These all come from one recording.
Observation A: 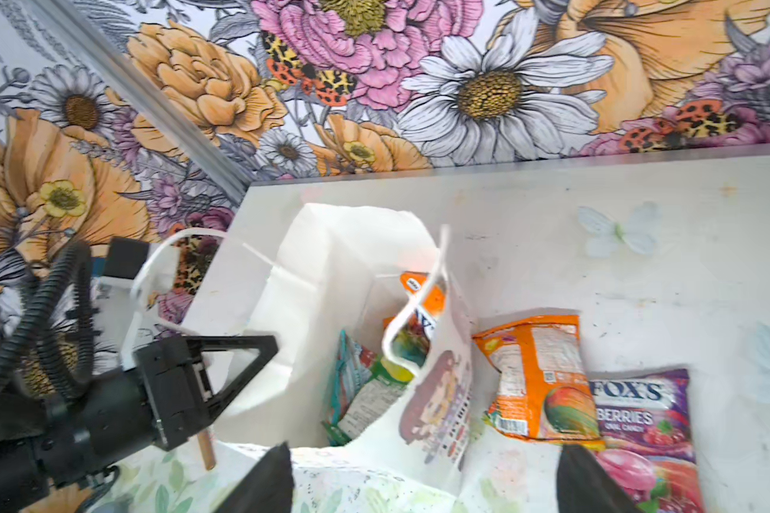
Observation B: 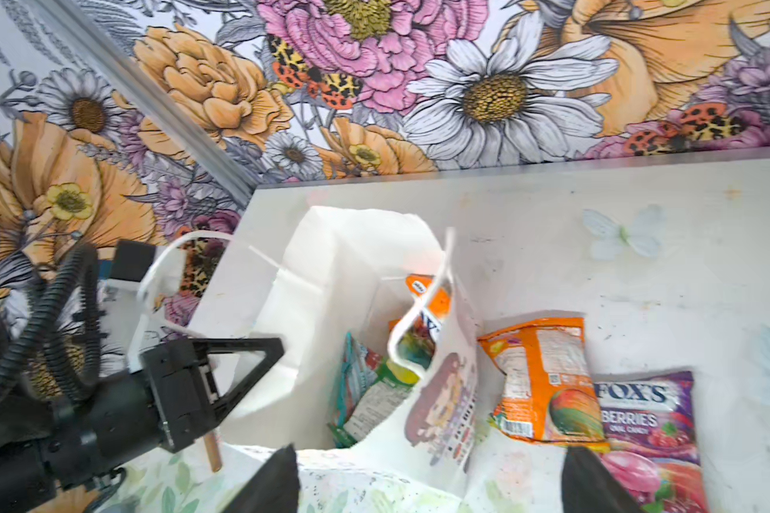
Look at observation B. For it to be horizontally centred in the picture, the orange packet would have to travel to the left.
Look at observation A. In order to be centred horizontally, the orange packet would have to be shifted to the left.
